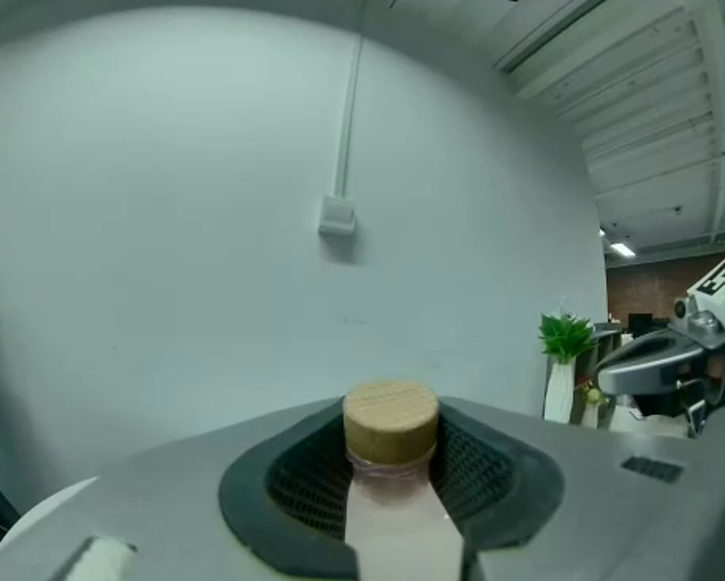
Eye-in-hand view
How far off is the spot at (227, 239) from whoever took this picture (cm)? Close to 51.5 centimetres.
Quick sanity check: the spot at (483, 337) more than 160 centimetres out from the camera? Nope.
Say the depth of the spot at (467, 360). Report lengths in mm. About 720 millimetres.
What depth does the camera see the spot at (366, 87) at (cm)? The spot at (366, 87) sits about 65.7 centimetres away.
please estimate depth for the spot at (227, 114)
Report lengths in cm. The spot at (227, 114) sits about 51.4 centimetres away.
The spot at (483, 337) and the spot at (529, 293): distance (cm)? ~32.5 centimetres
